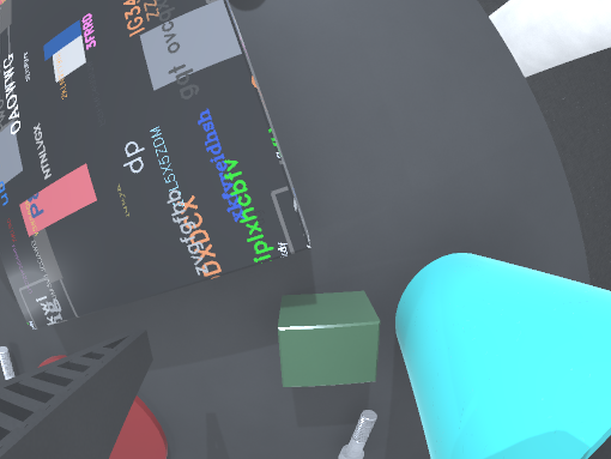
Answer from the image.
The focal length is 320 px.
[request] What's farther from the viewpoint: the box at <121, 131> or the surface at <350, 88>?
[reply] the surface at <350, 88>
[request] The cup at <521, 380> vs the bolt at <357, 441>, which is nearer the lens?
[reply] the cup
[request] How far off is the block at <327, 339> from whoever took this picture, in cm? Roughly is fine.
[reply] around 10 cm
